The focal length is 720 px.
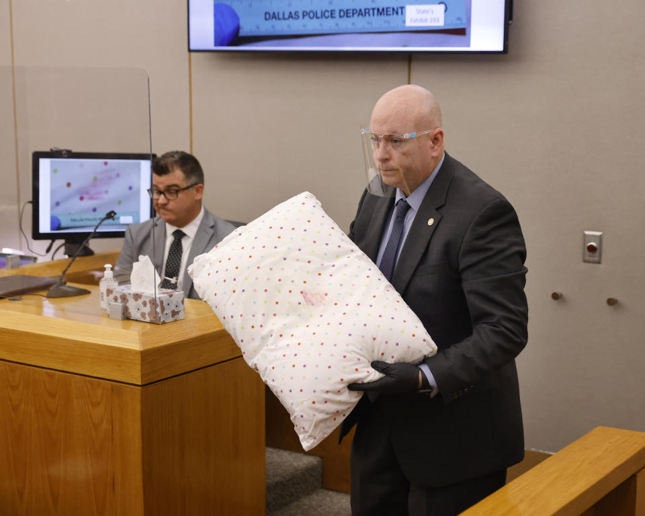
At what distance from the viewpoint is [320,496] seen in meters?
2.82

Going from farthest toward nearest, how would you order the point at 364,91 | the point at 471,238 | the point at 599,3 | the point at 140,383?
the point at 364,91
the point at 599,3
the point at 140,383
the point at 471,238

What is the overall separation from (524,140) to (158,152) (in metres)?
1.80

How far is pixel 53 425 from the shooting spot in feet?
6.34

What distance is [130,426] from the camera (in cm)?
180

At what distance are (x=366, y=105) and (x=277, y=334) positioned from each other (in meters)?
1.90

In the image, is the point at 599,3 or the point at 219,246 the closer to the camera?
the point at 219,246

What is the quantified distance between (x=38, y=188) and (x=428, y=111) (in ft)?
4.74

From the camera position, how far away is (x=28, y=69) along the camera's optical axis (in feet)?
7.66

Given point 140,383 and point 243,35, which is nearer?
point 140,383

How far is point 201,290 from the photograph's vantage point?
1.59 m

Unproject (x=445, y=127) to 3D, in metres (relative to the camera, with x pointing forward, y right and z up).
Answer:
(2.96, 0.51, 0.54)

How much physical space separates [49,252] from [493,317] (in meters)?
1.72

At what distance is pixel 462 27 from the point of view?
9.42 feet

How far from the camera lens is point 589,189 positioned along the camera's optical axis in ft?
8.96

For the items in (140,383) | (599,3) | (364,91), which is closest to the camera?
(140,383)

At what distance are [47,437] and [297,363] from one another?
92 centimetres

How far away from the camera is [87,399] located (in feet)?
6.11

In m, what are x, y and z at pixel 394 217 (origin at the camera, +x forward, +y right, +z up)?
(1.62, 0.16, 0.09)

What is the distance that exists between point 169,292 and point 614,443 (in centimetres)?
120

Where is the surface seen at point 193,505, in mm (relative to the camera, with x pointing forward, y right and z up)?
(1970, -351, -675)

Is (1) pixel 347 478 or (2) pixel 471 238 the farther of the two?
(1) pixel 347 478

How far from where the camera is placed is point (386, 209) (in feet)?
5.46
